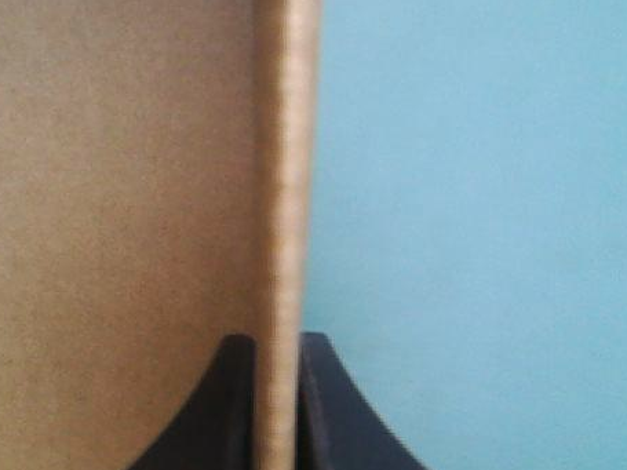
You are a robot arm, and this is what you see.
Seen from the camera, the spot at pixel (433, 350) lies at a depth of 12.6 in.
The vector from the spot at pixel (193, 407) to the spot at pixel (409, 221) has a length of 9.4 in.
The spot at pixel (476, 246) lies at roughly 12.8 in from the camera.
